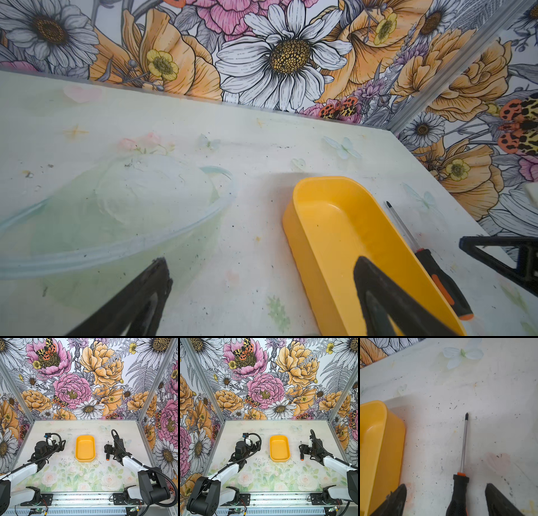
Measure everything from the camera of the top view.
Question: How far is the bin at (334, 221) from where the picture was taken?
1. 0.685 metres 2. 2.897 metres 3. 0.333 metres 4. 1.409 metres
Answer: 3

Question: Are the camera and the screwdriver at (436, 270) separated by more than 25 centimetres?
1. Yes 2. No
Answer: 1

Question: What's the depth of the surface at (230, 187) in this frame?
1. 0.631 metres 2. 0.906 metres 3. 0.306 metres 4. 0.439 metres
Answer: 3

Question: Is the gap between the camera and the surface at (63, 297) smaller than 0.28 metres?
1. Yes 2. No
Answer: 1

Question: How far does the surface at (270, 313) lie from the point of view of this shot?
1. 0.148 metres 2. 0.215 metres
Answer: 2

